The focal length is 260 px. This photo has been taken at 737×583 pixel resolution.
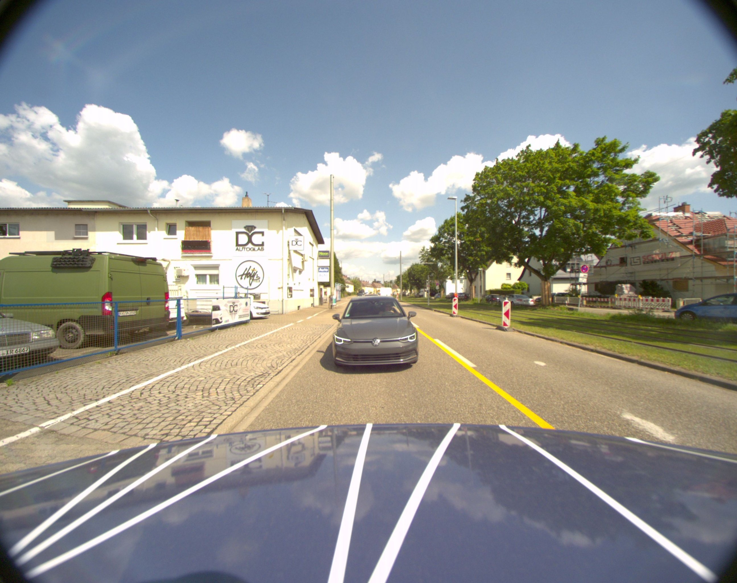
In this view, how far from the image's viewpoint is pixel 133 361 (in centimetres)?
616

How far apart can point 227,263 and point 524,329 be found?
18.1 m

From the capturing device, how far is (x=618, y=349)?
291 inches

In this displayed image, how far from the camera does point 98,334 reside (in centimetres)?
569

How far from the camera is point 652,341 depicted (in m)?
8.60

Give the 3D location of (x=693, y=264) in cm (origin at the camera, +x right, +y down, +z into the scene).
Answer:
(2921, -273, 2337)

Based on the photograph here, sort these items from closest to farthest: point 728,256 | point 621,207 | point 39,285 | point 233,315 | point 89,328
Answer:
point 89,328 < point 39,285 < point 233,315 < point 621,207 < point 728,256

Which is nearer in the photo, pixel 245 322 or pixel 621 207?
pixel 245 322

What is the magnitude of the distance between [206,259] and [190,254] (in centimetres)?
109

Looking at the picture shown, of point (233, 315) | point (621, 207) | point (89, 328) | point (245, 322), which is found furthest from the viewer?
point (621, 207)

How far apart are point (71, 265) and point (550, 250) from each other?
25.0 m

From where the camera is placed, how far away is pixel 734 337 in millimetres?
9282

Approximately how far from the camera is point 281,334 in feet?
33.1

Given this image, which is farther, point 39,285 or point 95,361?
point 39,285

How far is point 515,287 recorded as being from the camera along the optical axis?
4425 cm

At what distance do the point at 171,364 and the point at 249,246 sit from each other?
13.5 m

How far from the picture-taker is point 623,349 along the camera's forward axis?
295 inches

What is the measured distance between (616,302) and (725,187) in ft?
56.7

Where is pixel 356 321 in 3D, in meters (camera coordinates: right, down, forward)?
(-0.35, 0.74, 7.01)

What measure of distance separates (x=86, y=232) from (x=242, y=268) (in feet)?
36.4

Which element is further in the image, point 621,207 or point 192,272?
point 621,207

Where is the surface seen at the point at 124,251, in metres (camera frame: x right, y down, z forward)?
(-17.01, -2.97, 17.92)

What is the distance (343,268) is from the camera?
73.3 meters
